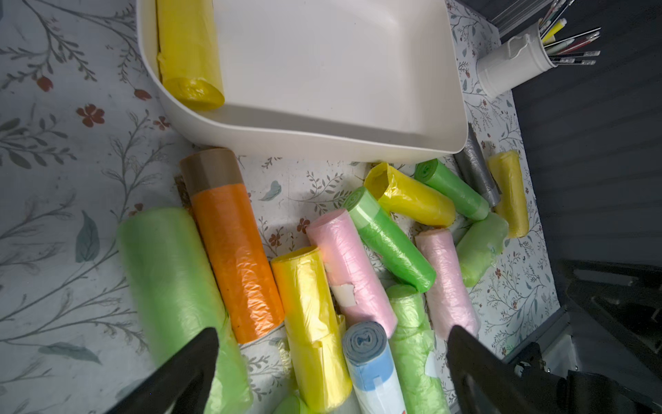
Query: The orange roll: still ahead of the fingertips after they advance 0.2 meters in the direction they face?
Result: No
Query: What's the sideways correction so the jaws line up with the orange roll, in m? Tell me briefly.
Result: Something like 0.074 meters to the left.
